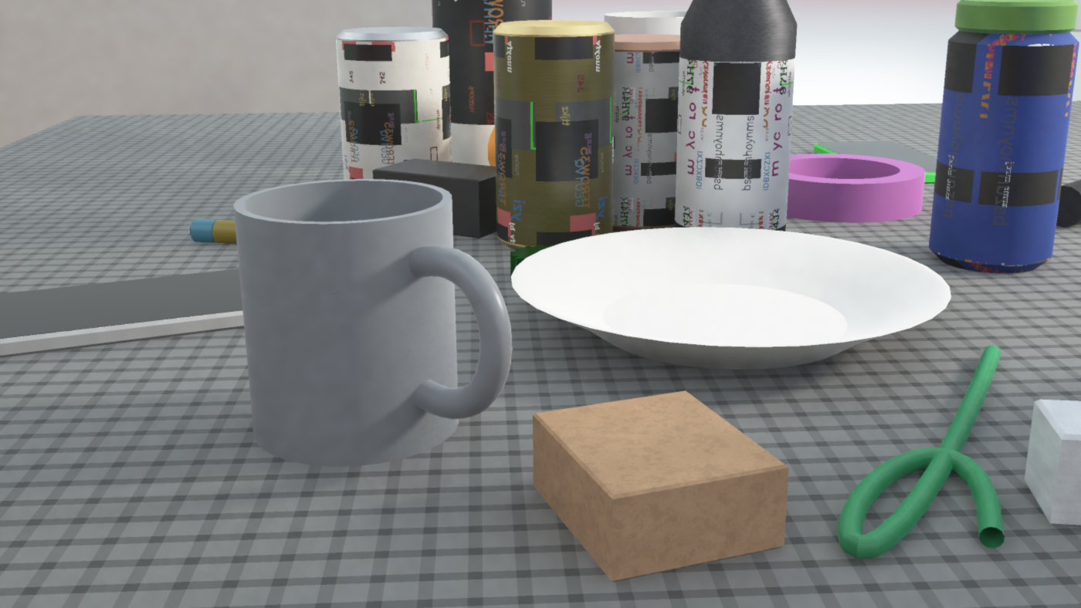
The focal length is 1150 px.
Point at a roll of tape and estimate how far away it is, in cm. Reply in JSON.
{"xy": [853, 194], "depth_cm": 69.4}
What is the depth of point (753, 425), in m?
0.403
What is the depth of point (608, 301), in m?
0.531
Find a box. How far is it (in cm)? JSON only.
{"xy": [658, 484], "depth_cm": 30.2}
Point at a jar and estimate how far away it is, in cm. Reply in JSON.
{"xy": [1004, 133], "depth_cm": 56.3}
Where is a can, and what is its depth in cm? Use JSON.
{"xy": [554, 130], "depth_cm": 60.8}
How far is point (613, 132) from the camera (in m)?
0.636
